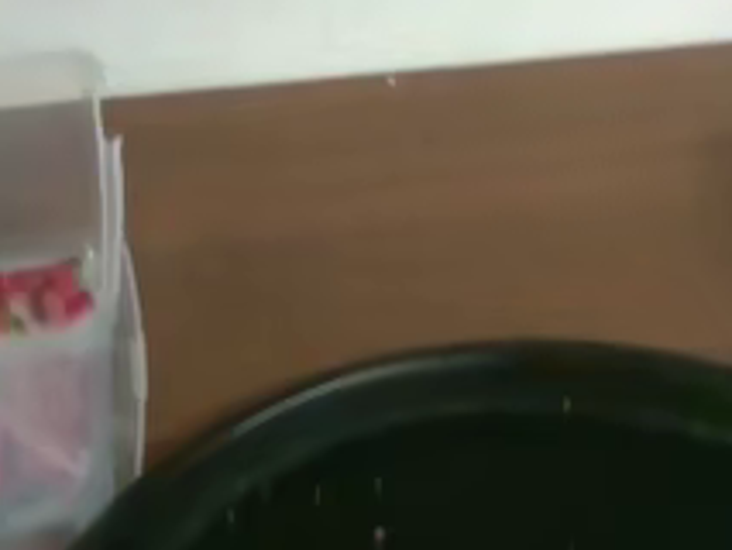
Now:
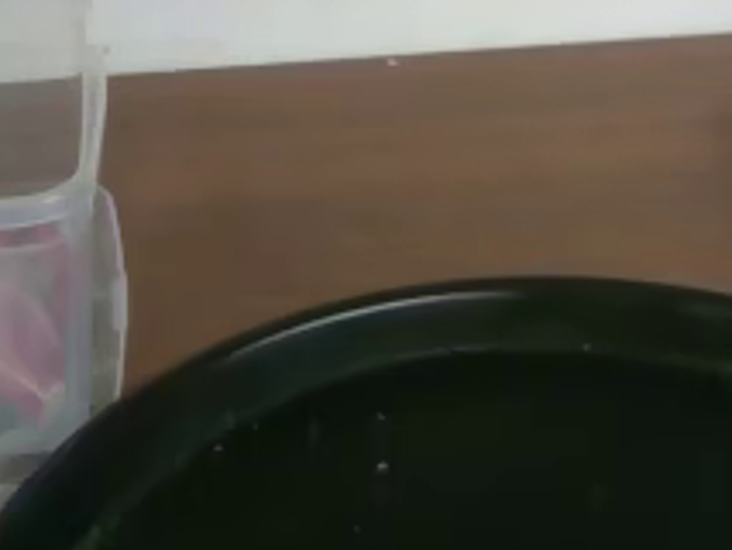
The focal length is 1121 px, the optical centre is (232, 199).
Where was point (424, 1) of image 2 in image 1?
[423, 19]
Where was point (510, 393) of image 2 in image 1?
[497, 454]
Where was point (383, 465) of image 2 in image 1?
[380, 530]
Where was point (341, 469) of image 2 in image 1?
[343, 534]
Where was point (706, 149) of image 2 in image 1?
[691, 179]
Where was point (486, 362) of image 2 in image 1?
[475, 423]
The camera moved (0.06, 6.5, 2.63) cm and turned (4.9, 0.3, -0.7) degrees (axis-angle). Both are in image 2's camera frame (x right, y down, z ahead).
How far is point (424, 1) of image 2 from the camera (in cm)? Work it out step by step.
Match in image 1: (423, 19)
Lens distortion: small
Without the rotation = (423, 19) rotated by (-4.9, -0.3, 0.7) degrees = (417, 119)
Disparity in y = 119 - 1 = 118 px
Pixels from centre = 119 - 199 = -80 px
Depth = (focal length · move down - pixels from centre · move ahead) / disparity = (1121 · 6.5 - (-80) · 2.63) / 118 = (7286.5 - (-210.4)) / 118 = 7496.9 / 118 = 63.5 cm
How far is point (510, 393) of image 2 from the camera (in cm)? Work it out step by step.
Match in image 1: (497, 454)
Lens distortion: small
Without the rotation = (497, 454) rotated by (-4.9, -0.3, 0.7) degrees = (493, 560)
Disparity in y = 560 - 393 = 167 px
Pixels from centre = 560 - 199 = 361 px
Depth = (focal length · move down - pixels from centre · move ahead) / disparity = (1121 · 6.5 - 361 · 2.63) / 167 = (7286.5 - 949.43) / 167 = 6337.07 / 167 = 37.9 cm
